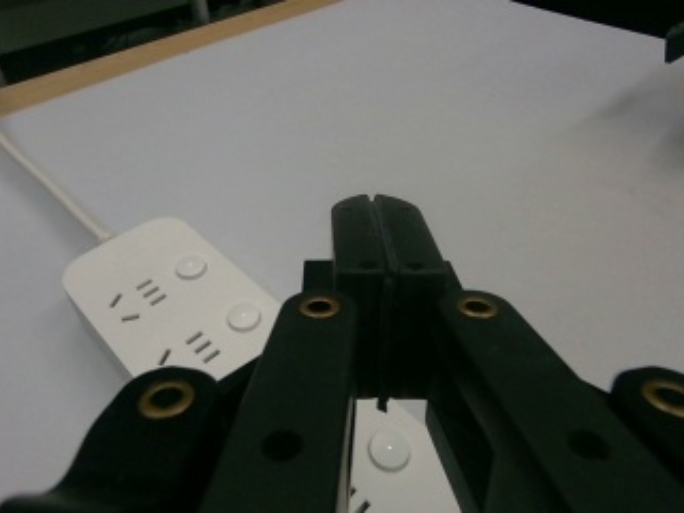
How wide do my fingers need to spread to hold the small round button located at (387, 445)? 0.6 inches.
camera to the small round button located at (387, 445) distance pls 6.7 inches.
